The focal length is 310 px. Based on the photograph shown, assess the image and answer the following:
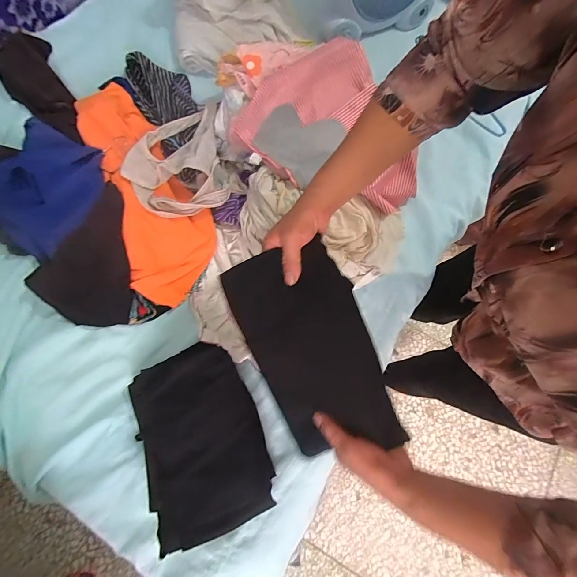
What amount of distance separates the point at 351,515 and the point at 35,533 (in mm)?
1020

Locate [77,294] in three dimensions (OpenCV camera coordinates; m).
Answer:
(-0.406, 0.012, 0.606)

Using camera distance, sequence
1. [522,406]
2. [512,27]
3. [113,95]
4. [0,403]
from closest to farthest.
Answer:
[512,27] → [522,406] → [0,403] → [113,95]

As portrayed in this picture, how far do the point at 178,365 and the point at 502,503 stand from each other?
0.468 meters

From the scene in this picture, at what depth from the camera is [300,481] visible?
58.2cm

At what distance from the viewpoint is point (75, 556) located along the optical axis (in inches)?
38.77

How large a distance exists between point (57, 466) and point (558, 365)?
748 millimetres

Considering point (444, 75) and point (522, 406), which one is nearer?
point (444, 75)

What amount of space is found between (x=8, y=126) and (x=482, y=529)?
1.097 m

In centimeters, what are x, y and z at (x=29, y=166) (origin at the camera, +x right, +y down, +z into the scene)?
(-51.2, -24.2, 62.2)

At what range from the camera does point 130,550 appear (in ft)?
1.839

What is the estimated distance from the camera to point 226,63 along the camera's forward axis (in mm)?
702

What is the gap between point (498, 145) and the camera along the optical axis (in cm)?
77.5

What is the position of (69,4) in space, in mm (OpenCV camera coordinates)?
(-797, -1031, 1142)

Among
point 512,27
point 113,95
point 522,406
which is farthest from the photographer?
point 113,95

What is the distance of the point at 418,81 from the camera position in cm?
33.6

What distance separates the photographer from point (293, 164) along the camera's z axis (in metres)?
0.646

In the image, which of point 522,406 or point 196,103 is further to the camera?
point 196,103

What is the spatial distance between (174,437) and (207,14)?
0.986 metres

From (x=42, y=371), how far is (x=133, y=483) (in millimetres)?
267

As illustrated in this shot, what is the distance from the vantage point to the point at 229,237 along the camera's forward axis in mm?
706

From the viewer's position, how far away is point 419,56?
0.336 meters

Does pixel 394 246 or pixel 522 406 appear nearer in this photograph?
pixel 522 406
